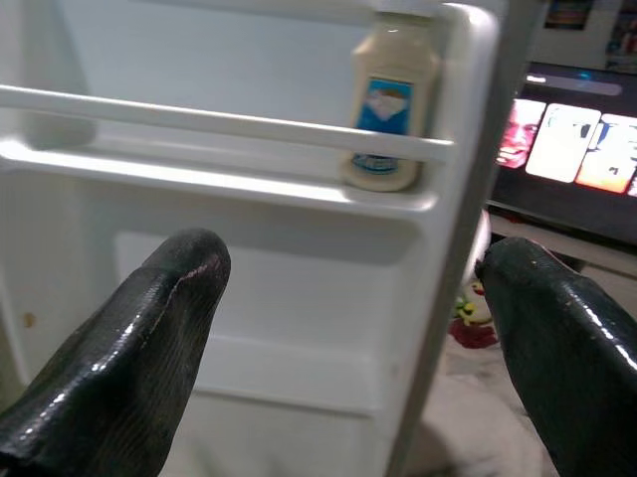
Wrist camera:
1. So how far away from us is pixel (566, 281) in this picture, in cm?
approx. 7.4 centimeters
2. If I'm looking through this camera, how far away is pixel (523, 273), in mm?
approx. 83 millimeters
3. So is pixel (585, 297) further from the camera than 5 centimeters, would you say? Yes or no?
yes
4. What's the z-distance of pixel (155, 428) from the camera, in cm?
approx. 6.6 centimeters
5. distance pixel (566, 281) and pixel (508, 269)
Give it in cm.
approx. 1.6 centimeters
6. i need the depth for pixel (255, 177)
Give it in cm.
approx. 28.7 centimeters
